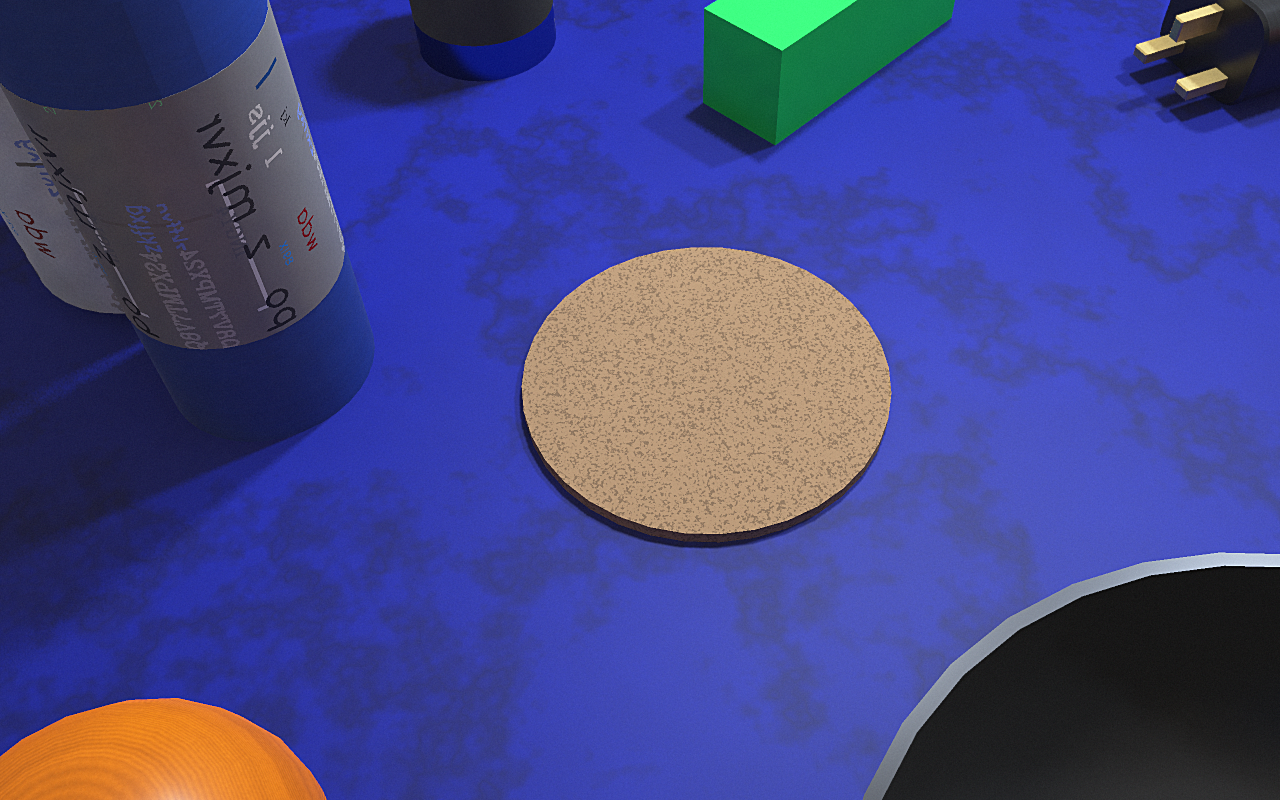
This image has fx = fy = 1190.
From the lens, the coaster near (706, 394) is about 0.33 meters away.
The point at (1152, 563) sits 0.24 meters from the camera.
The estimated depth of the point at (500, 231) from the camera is 0.38 meters.
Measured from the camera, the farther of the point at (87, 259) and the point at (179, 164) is the point at (87, 259).
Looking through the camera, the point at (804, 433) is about 0.33 meters away.
